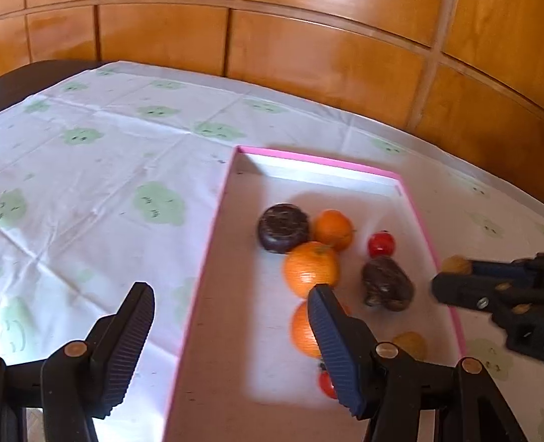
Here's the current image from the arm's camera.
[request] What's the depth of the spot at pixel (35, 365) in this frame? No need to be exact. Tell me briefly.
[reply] Roughly 60mm.
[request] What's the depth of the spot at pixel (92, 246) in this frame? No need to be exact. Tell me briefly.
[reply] Roughly 221mm.
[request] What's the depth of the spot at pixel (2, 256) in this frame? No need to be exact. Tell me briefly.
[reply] Roughly 188mm.
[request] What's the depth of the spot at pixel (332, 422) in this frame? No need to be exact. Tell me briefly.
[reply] Roughly 157mm.
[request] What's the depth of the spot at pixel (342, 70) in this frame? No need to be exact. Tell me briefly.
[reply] Roughly 499mm.
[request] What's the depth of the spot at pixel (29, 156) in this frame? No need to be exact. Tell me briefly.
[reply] Roughly 293mm.
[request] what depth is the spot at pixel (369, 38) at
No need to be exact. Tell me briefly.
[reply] Looks like 446mm.
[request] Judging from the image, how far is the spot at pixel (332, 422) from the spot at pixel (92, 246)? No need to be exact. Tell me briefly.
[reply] About 219mm.
